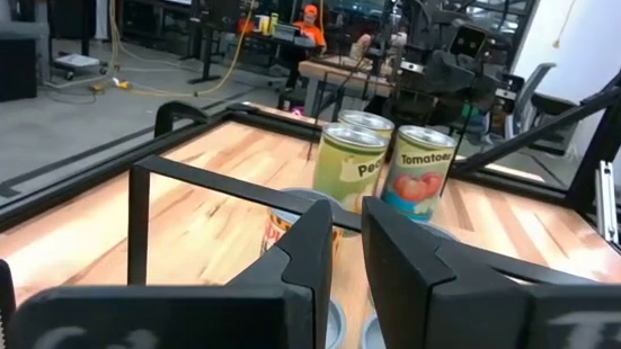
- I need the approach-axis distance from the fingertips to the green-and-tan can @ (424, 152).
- Roughly 27.8 cm.
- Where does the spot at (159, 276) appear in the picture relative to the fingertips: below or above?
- Below.
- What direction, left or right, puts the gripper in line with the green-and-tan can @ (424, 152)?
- Right.
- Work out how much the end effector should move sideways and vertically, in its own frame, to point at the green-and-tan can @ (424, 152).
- Right 11.2 cm and down 8.3 cm.
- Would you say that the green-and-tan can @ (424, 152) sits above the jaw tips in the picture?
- Yes.
